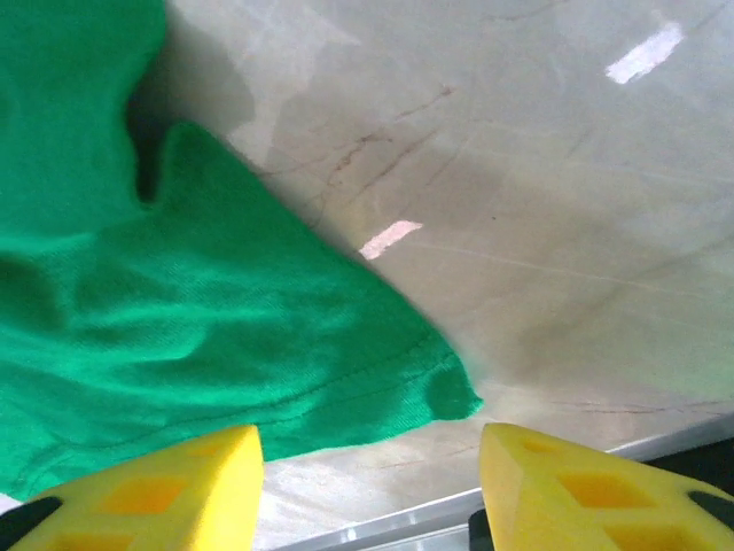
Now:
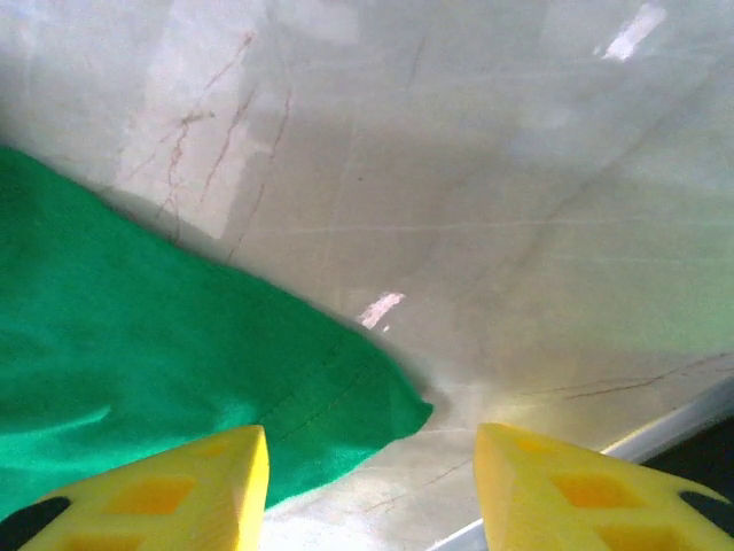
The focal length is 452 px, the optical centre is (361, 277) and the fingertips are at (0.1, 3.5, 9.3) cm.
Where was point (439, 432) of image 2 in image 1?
[474, 418]
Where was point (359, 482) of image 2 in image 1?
[390, 446]
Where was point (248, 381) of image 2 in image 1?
[331, 352]
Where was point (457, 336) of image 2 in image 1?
[518, 350]
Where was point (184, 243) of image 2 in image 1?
[319, 233]
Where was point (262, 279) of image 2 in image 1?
[376, 275]
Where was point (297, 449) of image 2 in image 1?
[353, 412]
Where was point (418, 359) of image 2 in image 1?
[479, 361]
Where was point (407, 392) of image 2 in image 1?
[465, 386]
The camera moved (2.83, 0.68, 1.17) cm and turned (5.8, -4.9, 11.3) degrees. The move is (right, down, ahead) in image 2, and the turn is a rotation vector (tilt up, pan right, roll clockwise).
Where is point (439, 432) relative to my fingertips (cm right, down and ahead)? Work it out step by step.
In image 1: (474, 418)
Lens distortion: small
Without the rotation = (474, 418) rotated by (-5.8, 4.9, -11.3) degrees = (553, 444)
Disparity in x = 553 - 439 = 114 px
Pixels from centre = 553 - 361 = 192 px
Depth = (focal length * move right - pixels from centre * move ahead) / disparity = (452 * 2.83 - 192 * 1.17) / 114 = (1279.16 - 224.64) / 114 = 1054.52 / 114 = 9.3 cm
Right of the camera = (x - centre x) * depth / focal length = (439 - 361) * 9.3 / 452 = 1.6 cm
Down from the camera = (y - centre y) * depth / focal length = (432 - 277) * 9.3 / 452 = 3.2 cm
From the fingertips = (right, down, depth) - fingertips = (1.6, 3.2, 9.3) - (0.1, 3.5, 9.3) = (1.5, -0.3, 0.0) cm
Would the fingertips close on that exact spot? yes
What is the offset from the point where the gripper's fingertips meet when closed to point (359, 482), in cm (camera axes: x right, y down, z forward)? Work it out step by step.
In image 1: (390, 446)
Lens distortion: small
Without the rotation = (390, 446) rotated by (-5.8, 4.9, -11.3) degrees = (470, 489)
Disparity in x = 470 - 359 = 111 px
Pixels from centre = 470 - 361 = 109 px
Depth = (focal length * move right - pixels from centre * move ahead) / disparity = (452 * 2.83 - 109 * 1.17) / 111 = (1279.16 - 127.53) / 111 = 1151.63 / 111 = 10.4 cm
Right of the camera = (x - centre x) * depth / focal length = (359 - 361) * 10.4 / 452 = 0.0 cm
Down from the camera = (y - centre y) * depth / focal length = (482 - 277) * 10.4 / 452 = 4.7 cm
From the fingertips = (right, down, depth) - fingertips = (0.0, 4.7, 10.4) - (0.1, 3.5, 9.3) = (-0.1, 1.2, 1.1) cm
Would the fingertips close on that exact spot? maybe
